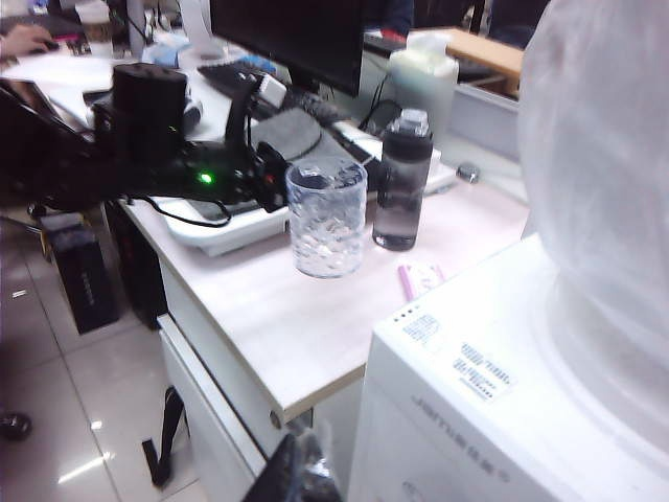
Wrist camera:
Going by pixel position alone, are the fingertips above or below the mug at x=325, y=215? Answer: The fingertips appear below the mug at x=325, y=215 in the image.
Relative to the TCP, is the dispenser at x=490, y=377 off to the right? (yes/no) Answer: Yes
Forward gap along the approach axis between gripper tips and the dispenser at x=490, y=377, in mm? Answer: 135 mm from the fingertips.
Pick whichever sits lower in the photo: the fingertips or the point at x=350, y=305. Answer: The fingertips are lower in the photo.
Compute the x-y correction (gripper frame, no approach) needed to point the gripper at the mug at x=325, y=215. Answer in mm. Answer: The gripper should go 13 mm to the left and 137 mm down.
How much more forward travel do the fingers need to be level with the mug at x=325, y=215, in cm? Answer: Looks like 35.7 cm.
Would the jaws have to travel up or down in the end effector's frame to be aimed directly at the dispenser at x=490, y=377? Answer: Move the gripper down.
